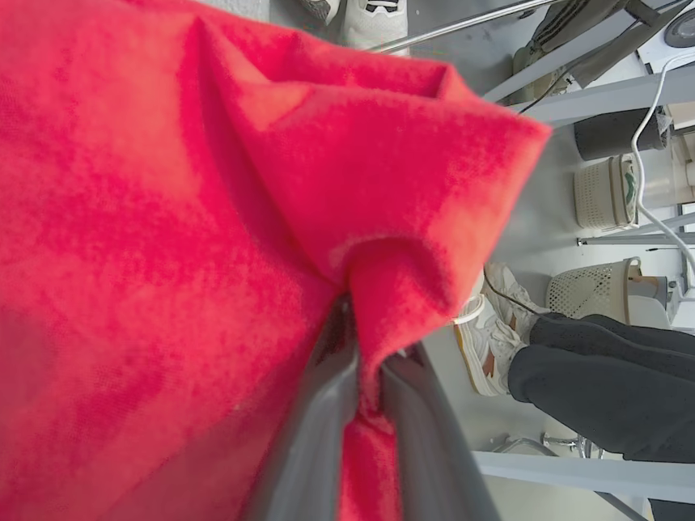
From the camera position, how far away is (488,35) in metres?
1.234

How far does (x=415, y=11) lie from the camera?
101.1 centimetres

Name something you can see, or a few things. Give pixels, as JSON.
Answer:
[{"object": "garment", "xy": [82, 260]}]

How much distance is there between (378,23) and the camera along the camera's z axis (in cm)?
62.4

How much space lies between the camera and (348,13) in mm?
647

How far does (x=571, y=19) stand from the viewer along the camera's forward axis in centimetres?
94.6

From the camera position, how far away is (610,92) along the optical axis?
54.6cm
